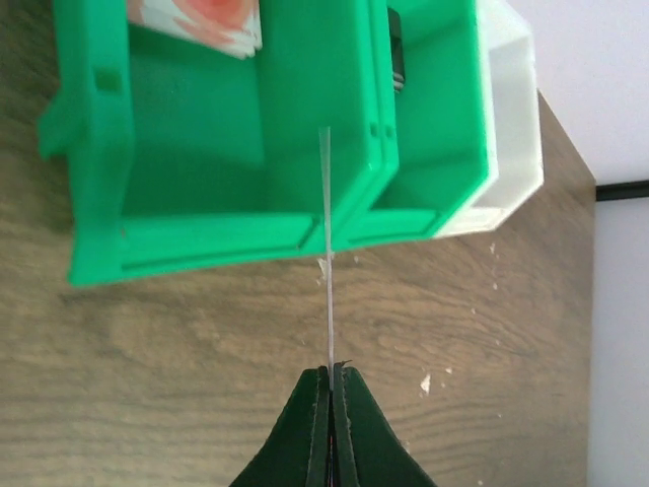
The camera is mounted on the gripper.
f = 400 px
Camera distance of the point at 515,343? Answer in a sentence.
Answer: That's 0.505 metres.
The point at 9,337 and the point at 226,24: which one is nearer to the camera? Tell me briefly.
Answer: The point at 9,337, it seems.
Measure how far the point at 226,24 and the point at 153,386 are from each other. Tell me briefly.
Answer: Best guess: 0.181 metres.
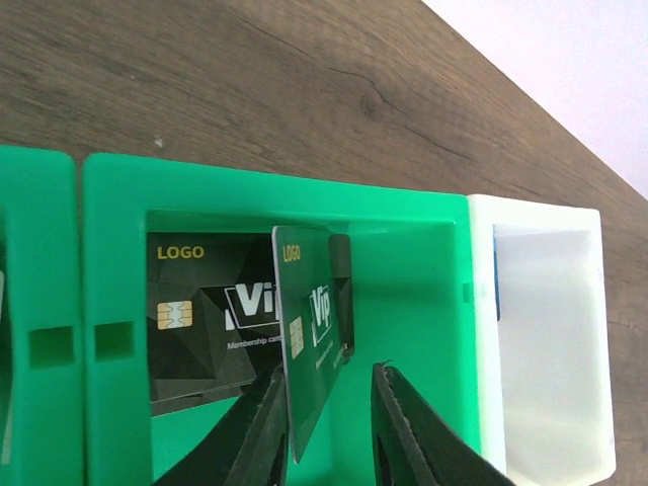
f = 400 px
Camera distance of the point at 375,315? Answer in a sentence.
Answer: That's 0.168 metres.
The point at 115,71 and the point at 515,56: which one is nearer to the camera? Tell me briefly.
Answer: The point at 115,71, it seems.
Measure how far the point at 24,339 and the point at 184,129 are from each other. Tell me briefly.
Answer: Best guess: 0.115 metres.
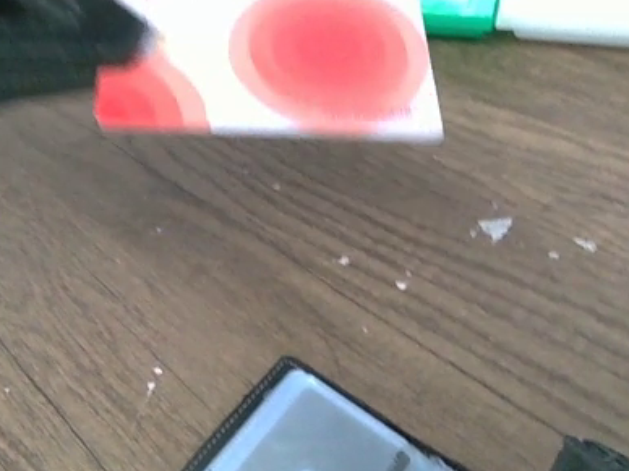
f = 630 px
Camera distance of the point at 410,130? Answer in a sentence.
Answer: That's 0.159 metres.
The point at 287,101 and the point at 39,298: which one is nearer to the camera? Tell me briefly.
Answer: The point at 287,101, it seems.
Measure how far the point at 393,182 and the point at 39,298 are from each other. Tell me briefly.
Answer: Best guess: 0.210 metres.
